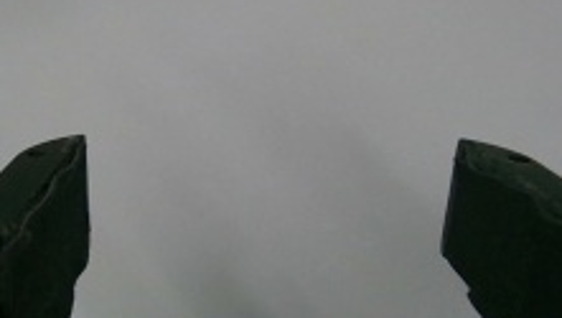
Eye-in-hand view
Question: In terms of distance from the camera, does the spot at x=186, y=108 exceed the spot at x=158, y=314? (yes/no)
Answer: Yes

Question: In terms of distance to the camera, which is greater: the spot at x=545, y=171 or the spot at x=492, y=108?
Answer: The spot at x=492, y=108

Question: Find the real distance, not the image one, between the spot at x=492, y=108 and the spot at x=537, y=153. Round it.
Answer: 2 centimeters

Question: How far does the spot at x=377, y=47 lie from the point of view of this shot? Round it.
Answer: 21 centimeters

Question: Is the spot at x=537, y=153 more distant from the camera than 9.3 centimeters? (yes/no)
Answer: Yes

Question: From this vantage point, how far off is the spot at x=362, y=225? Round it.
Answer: 17 centimeters

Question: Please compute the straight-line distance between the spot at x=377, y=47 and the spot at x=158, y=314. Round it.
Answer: 12 centimeters

